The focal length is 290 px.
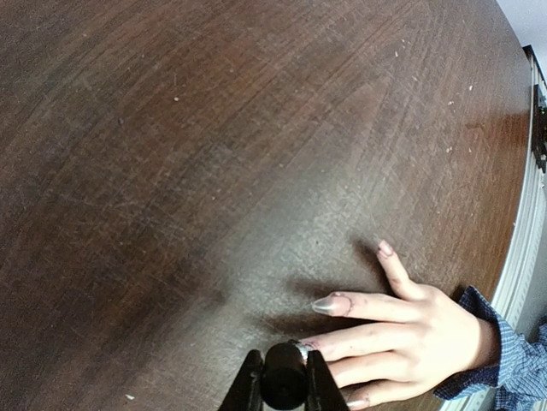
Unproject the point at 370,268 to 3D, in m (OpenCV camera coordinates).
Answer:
(0.057, 0.034, 0.174)

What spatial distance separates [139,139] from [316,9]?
140 mm

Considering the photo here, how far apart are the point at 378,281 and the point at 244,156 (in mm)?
115

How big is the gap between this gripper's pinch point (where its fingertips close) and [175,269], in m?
0.064

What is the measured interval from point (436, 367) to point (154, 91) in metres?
0.242

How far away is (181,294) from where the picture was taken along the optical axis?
125mm

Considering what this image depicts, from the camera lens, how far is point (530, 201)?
0.326 meters

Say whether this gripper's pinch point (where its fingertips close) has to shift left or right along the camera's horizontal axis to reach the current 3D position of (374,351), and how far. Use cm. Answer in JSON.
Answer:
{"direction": "right", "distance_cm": 5.3}

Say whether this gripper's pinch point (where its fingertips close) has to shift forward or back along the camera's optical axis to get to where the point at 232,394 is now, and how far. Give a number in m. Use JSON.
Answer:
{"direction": "back", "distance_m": 0.029}

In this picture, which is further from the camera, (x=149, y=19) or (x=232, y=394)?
(x=149, y=19)

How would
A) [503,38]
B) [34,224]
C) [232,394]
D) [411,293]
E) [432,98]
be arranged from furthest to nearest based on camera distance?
[503,38]
[432,98]
[411,293]
[34,224]
[232,394]

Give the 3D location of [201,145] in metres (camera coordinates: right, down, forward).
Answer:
(-0.037, -0.032, 0.129)

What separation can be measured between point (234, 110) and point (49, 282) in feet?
0.397

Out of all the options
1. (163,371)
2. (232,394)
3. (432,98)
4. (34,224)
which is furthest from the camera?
(432,98)

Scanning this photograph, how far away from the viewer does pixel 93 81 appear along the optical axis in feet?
0.344

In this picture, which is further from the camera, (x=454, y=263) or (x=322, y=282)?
(x=454, y=263)

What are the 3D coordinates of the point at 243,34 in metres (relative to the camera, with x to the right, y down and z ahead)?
(-0.021, -0.098, 0.136)

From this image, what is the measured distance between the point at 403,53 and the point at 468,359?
0.833ft

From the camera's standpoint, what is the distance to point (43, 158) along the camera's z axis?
9.6cm

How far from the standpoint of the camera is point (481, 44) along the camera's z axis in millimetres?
273

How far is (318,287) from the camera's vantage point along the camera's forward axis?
15.7 cm

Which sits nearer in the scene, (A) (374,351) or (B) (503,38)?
(A) (374,351)

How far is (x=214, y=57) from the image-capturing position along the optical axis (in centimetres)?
13.0

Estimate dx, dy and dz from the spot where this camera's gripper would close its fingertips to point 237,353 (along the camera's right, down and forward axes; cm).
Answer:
(-2.4, 1.9, 4.3)

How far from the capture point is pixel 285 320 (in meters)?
0.148

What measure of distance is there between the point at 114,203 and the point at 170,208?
26 mm

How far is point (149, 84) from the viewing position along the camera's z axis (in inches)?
4.60
